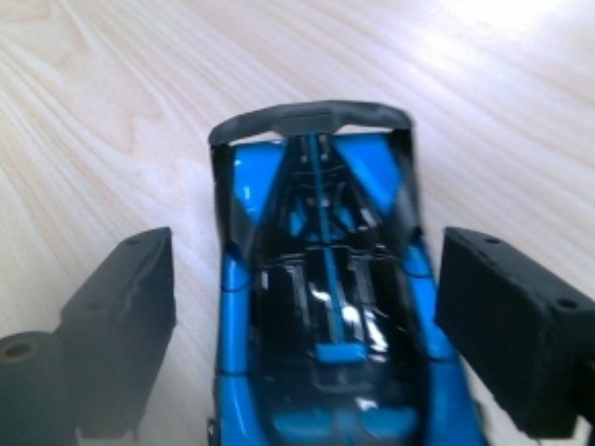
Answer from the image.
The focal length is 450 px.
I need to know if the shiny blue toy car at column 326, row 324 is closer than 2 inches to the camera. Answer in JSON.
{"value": false}
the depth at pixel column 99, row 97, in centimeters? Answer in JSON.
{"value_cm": 21}
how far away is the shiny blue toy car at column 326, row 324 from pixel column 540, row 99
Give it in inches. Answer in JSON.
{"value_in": 6}
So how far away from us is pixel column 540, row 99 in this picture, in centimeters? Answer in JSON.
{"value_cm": 20}
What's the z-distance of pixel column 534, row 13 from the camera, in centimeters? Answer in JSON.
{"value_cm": 24}
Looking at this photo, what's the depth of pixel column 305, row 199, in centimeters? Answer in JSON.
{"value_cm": 14}
